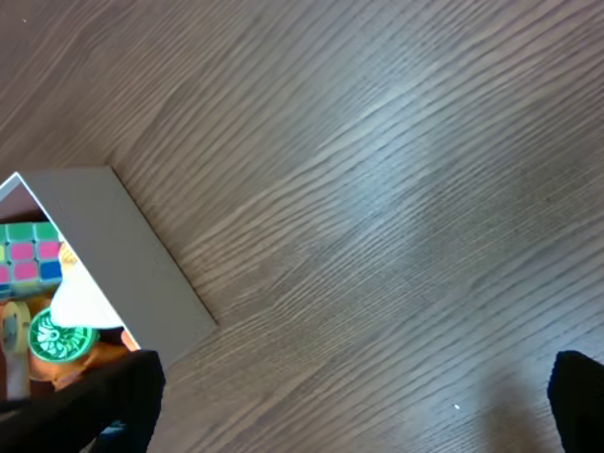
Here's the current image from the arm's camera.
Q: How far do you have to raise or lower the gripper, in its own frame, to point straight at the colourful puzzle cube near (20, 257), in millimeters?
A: 103 mm down
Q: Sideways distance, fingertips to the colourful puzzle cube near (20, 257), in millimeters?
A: 293 mm left
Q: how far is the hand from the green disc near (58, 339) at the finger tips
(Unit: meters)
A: 0.38 m
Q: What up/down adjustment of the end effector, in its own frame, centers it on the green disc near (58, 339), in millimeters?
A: 172 mm down
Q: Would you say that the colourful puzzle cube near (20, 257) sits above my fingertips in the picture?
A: yes
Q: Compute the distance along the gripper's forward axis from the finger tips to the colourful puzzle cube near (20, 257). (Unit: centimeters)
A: 24 cm
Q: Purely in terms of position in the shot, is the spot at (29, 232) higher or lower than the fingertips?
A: higher
